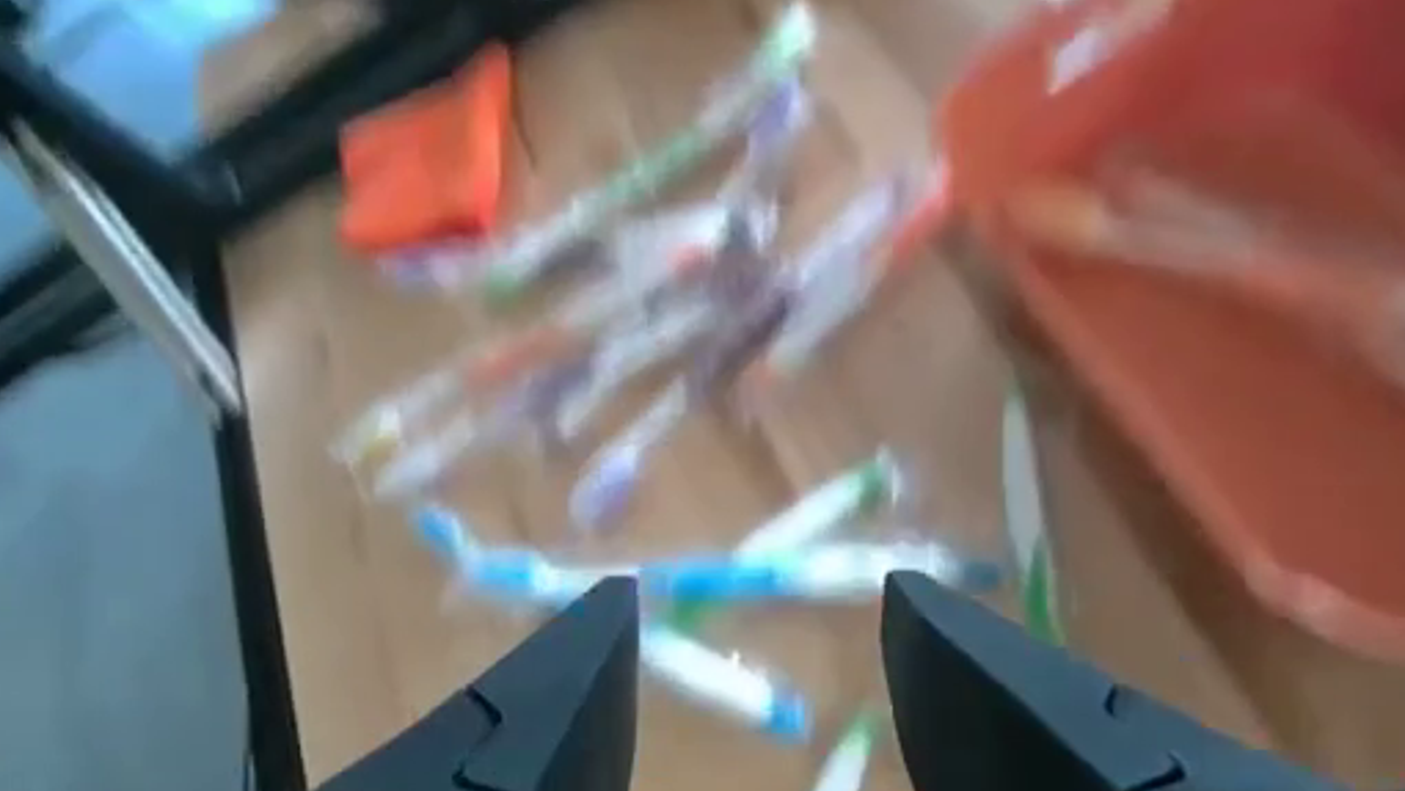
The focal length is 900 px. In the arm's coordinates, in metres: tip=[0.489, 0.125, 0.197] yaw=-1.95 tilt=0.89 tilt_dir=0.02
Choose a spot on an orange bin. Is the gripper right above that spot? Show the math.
Orange bin: at (1323, 81)
Going straight down, the gripper lands at: (1005, 762)
Gap right in the picture ≈ 0.131 m
Gap up in the picture ≈ 0.205 m
Picture right, in the arm's axes = (cos(yaw), sin(yaw)) = (cos(-1.95), sin(-1.95)) = (-0.370, -0.929)
Picture up, in the arm's axes = (-sin(yaw), cos(yaw)) = (0.929, -0.370)
Move = gap right × picture right + gap up × picture up = 0.131 × (-0.370, -0.929) + 0.205 × (0.929, -0.370) = (0.142, -0.198) m
New position = tip + move = (0.489, 0.125) + (0.142, -0.198) = (0.631, -0.073) m
Distance to move = √(0.142² + (-0.198)²) = 0.244 m
Lined up (within 0.02 m)? 0.244 ≥ 0.02, so no
